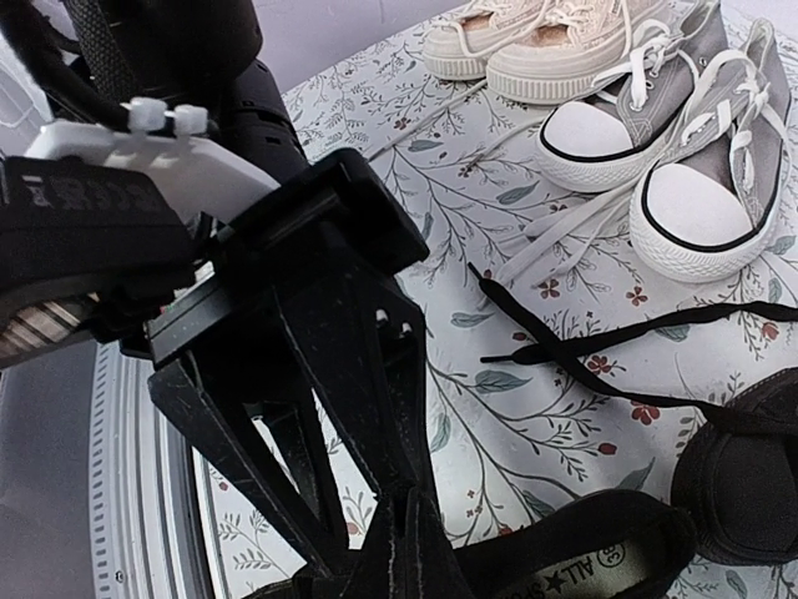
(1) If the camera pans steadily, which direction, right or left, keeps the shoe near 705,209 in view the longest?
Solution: right
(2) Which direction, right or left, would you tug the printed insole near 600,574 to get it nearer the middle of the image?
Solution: left
